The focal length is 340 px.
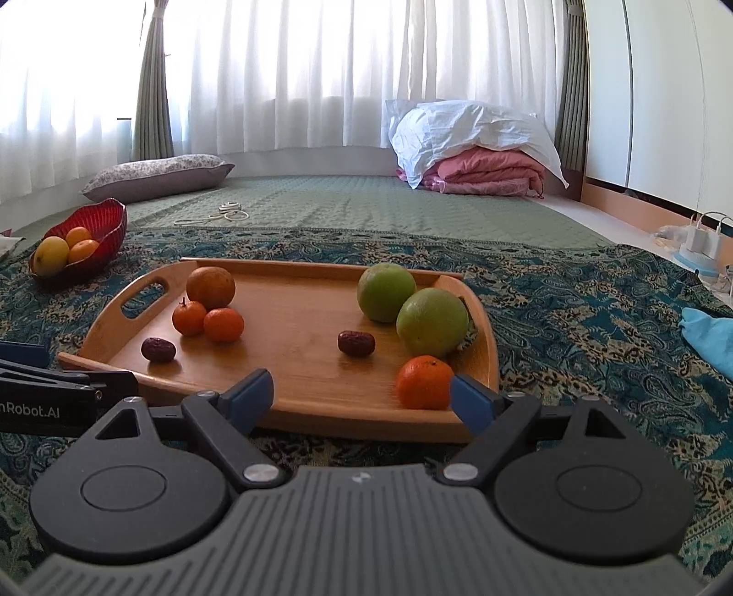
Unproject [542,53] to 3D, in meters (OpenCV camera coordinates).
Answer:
(0.929, -1.241, 1.270)

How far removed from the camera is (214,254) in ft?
1.695

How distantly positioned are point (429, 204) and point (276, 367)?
0.864 m

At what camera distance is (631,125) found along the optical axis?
912 mm

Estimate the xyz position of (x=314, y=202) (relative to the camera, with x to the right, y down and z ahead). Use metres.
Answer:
(-0.144, -0.261, 0.965)

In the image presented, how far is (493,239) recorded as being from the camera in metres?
0.679

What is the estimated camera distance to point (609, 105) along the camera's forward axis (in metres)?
1.032

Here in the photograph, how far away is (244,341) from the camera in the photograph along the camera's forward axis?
291mm

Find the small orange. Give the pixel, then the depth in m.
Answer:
[424,382], 0.211 m

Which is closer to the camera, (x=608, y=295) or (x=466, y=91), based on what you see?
(x=608, y=295)

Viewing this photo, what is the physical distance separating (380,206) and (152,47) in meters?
1.536

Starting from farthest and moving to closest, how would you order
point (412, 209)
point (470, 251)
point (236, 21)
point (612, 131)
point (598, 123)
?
point (236, 21)
point (598, 123)
point (612, 131)
point (412, 209)
point (470, 251)

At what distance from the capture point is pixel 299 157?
63.44 inches

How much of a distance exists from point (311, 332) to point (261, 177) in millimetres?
1526

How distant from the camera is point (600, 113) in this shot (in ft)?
3.690

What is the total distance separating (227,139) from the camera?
1556 millimetres

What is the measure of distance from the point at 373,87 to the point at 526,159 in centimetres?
79.5
